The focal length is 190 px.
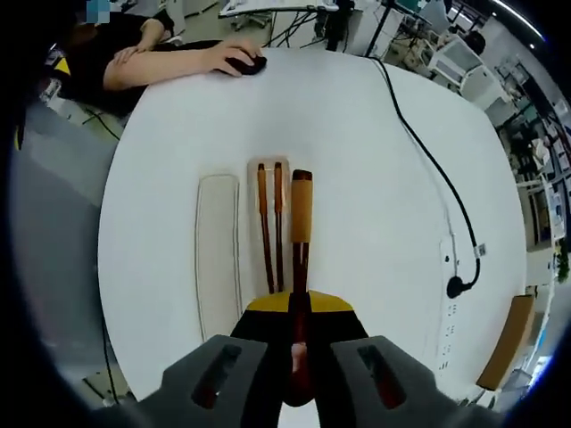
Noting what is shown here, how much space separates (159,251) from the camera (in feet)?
0.641

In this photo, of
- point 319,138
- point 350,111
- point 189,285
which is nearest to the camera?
point 189,285

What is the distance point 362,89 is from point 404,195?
0.225 meters

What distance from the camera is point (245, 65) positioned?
0.266m

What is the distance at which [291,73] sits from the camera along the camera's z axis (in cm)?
29.8

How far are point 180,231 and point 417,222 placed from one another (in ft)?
1.070

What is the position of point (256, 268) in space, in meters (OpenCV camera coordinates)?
(-0.044, 0.069, 0.202)

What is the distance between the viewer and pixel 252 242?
210 mm

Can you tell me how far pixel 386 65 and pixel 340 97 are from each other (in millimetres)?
256

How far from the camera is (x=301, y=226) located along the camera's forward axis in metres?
0.129

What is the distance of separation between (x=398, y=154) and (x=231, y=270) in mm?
295

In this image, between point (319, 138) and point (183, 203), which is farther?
point (319, 138)

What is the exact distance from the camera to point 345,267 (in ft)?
0.694

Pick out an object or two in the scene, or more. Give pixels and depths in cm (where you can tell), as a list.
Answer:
- mouse (242,66): 26.7 cm
- black cable (428,152)
- lid (217,254): 20.3 cm
- power strip (449,328)
- case (268,167): 23.8 cm
- wooden handle (302,205): 13.3 cm

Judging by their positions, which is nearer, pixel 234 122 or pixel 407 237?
pixel 407 237

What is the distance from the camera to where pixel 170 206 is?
0.213 meters

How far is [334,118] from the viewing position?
272 millimetres

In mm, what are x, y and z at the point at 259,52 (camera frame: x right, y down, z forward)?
(-69, -294, 261)
